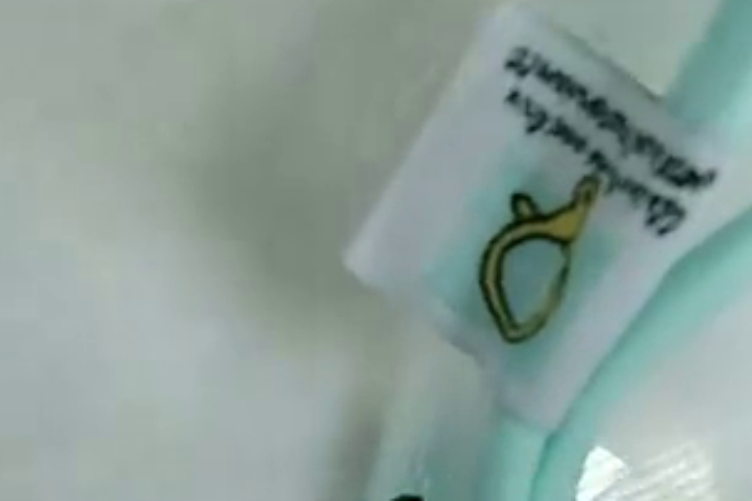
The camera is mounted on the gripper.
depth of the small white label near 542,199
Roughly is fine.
It's about 11 cm away.
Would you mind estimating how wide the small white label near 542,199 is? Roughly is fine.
3 cm, roughly.
